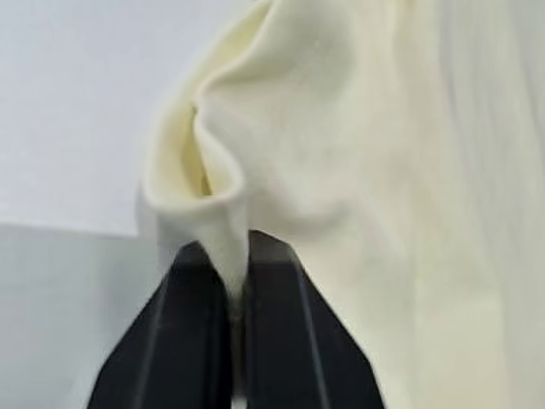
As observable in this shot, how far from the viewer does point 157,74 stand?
94 mm

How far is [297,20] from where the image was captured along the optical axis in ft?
0.350

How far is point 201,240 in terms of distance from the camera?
0.075m

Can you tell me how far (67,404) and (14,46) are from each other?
2.71 inches

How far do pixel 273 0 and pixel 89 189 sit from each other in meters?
0.061

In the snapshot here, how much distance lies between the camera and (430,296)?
134 millimetres

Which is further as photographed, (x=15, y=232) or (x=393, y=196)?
(x=393, y=196)

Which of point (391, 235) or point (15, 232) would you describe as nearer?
point (15, 232)

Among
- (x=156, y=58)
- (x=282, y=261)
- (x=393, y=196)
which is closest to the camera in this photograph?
(x=282, y=261)

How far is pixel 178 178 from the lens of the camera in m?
0.086

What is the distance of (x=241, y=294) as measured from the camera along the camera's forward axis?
0.232ft

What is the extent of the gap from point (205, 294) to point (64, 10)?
6.5 cm

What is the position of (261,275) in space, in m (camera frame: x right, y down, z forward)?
(-0.002, 0.012, 0.068)

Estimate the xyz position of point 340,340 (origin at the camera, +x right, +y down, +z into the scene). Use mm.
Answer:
(10, 21, 63)

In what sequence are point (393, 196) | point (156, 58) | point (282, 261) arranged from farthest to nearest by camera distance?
point (393, 196), point (156, 58), point (282, 261)

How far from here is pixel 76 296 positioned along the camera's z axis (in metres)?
0.081

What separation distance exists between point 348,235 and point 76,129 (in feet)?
0.232

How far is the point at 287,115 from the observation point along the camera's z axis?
0.350ft

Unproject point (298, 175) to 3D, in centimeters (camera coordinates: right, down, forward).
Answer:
(0.6, -0.7, 10.4)

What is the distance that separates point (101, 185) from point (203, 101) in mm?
27

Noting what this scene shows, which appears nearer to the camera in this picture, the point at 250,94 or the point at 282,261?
the point at 282,261

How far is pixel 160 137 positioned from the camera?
0.289ft

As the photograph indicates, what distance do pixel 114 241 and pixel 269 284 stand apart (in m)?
0.037
